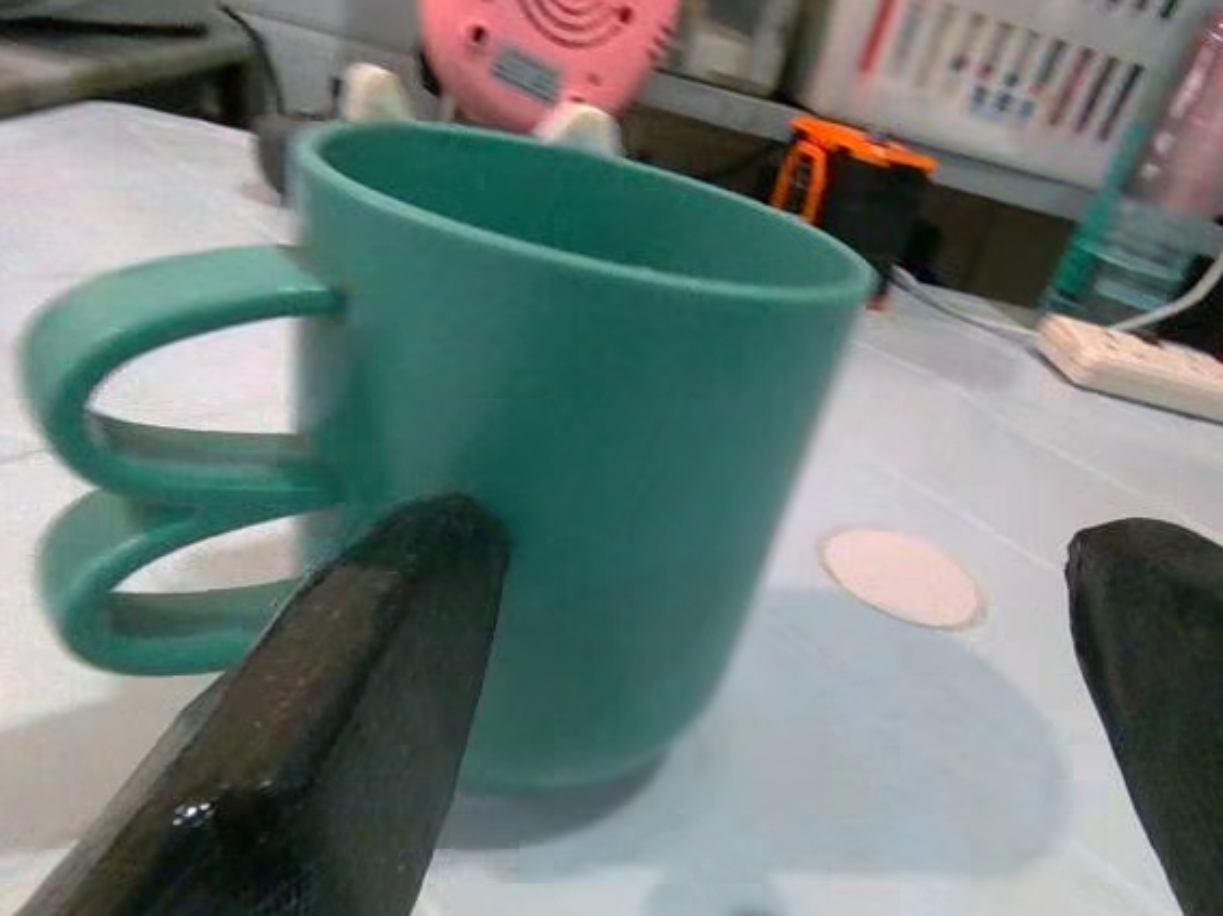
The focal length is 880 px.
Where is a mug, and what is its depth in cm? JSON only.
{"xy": [587, 414], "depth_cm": 10.1}
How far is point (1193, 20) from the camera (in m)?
0.556
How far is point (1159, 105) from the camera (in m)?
0.552
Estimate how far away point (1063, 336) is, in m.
0.507
